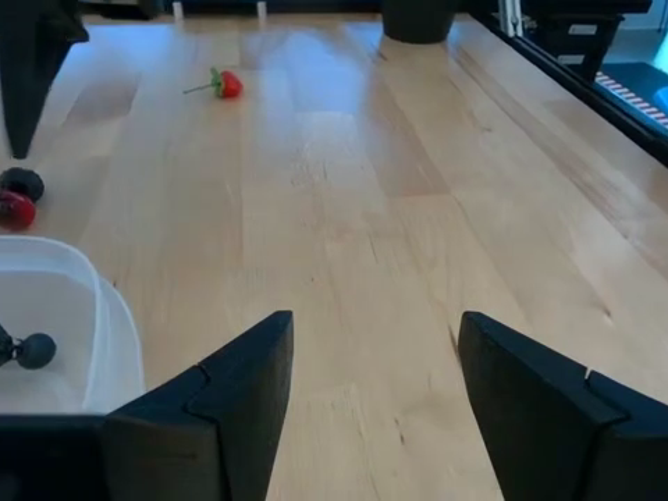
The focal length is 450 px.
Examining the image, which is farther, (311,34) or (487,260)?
(311,34)

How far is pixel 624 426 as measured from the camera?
57 millimetres

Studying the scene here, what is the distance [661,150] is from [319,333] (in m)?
0.33

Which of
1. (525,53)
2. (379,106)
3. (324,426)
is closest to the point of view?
(324,426)

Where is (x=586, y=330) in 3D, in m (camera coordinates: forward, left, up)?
(0.225, -0.128, -0.040)

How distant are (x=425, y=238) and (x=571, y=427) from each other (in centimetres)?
21.5

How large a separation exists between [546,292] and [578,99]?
0.30 meters

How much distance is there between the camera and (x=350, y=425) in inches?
7.18

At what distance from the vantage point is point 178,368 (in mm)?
199

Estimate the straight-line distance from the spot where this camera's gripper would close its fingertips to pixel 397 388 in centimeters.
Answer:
9.7

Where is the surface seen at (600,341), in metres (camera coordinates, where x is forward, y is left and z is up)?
(0.220, -0.132, -0.045)

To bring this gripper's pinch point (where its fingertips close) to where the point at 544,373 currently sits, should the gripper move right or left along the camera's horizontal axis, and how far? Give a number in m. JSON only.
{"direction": "right", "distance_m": 0.023}

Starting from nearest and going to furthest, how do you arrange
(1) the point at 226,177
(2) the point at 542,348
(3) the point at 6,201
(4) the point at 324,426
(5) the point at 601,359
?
(2) the point at 542,348 → (4) the point at 324,426 → (5) the point at 601,359 → (3) the point at 6,201 → (1) the point at 226,177

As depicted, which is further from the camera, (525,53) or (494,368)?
(525,53)

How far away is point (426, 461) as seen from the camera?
172mm

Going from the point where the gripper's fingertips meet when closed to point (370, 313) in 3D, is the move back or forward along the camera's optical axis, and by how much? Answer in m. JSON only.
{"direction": "forward", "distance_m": 0.118}

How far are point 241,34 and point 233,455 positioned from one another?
575mm

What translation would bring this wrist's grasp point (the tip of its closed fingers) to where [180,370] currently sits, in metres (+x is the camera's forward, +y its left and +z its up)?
(0.088, 0.079, -0.033)

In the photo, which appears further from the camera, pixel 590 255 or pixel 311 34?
pixel 311 34

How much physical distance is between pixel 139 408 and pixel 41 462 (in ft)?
0.09

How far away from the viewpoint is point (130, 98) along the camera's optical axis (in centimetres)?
40.3

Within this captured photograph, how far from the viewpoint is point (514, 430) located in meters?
0.08

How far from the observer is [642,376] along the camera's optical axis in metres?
0.21

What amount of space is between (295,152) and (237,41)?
0.861ft

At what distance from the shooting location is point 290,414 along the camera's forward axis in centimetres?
18.5

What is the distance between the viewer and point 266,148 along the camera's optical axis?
34.7 centimetres

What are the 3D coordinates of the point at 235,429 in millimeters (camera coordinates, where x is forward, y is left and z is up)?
(64, 14, -26)
